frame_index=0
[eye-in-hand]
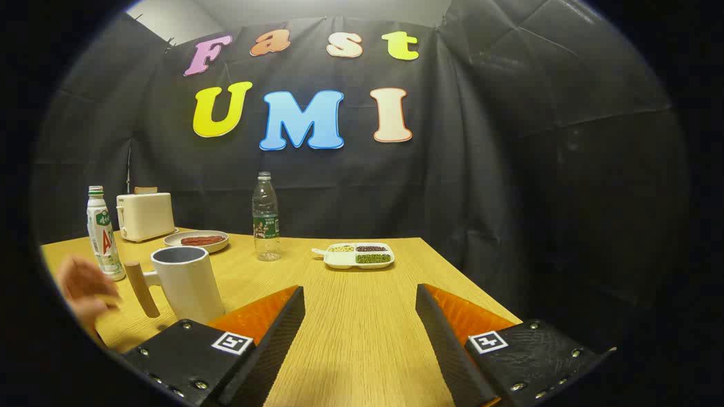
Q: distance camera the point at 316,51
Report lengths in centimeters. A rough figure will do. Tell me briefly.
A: Depth: 84 cm.
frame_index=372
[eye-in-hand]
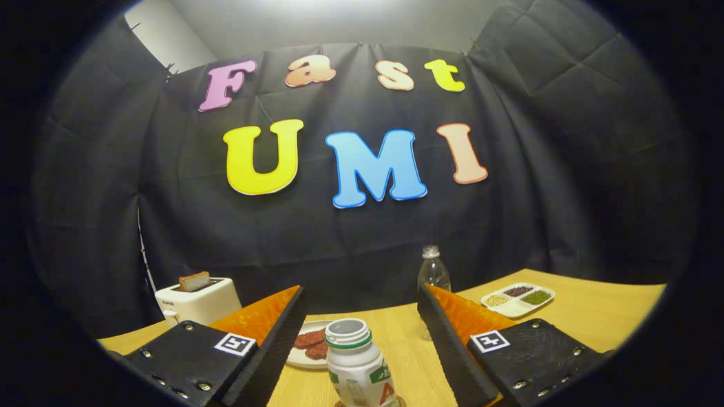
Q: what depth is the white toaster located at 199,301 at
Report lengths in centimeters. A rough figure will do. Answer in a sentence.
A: The depth is 30 cm.
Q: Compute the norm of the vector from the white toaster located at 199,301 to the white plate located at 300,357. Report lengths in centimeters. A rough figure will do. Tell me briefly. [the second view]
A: Roughly 22 cm in a straight line.
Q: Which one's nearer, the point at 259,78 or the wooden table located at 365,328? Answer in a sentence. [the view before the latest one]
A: It looks like the wooden table located at 365,328 is nearer.
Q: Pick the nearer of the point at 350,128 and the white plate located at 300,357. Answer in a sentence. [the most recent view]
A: The white plate located at 300,357 sits closer.
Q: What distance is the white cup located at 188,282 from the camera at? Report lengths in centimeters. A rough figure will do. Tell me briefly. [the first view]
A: Approximately 18 cm.
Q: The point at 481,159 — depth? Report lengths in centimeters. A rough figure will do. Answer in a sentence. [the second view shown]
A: It's roughly 82 cm from the lens.
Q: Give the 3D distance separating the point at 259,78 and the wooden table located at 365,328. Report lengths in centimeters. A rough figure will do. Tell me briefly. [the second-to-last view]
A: Around 114 cm, point to point.
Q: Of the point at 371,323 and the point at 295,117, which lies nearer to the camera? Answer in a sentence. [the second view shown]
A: The closer one is the point at 371,323.
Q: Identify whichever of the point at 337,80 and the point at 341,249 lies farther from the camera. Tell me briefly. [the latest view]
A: The point at 337,80.
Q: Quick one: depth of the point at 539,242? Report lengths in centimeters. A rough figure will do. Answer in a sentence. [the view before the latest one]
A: Its depth is about 53 cm.
